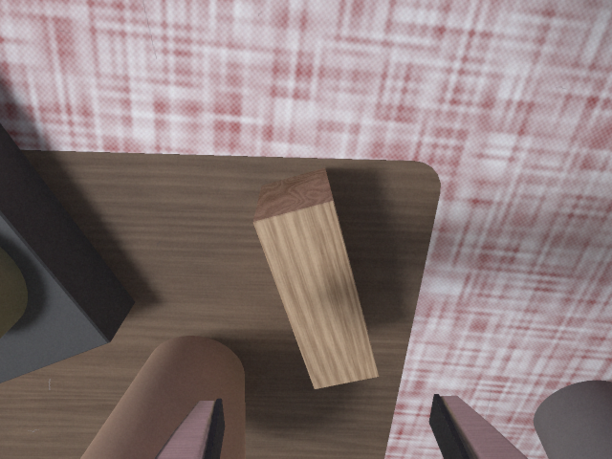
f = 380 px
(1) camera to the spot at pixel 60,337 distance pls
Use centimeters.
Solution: Roughly 17.3 centimeters
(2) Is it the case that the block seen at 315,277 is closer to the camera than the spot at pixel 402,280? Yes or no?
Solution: Yes
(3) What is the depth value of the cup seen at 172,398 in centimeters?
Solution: Roughly 17.1 centimeters
